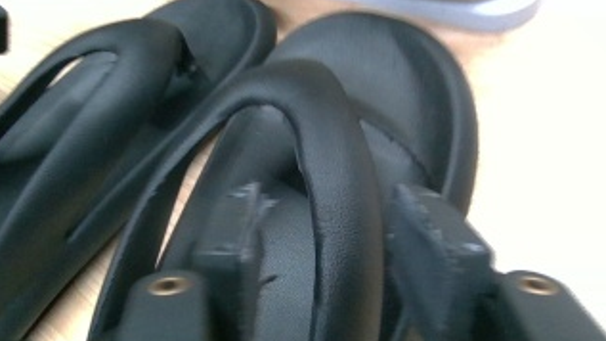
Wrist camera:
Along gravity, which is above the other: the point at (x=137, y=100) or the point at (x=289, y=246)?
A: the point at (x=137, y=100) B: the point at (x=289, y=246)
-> A
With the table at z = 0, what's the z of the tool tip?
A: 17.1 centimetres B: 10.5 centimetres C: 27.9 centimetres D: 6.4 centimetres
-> D
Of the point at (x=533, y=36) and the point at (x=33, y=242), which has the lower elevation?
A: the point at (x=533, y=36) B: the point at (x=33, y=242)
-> A
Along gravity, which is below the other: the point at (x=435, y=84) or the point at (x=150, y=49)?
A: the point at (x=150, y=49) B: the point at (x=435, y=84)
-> B
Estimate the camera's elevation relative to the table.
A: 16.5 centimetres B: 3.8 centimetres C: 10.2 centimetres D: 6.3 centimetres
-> A
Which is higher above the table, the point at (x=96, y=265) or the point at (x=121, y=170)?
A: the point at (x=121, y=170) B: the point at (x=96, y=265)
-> A
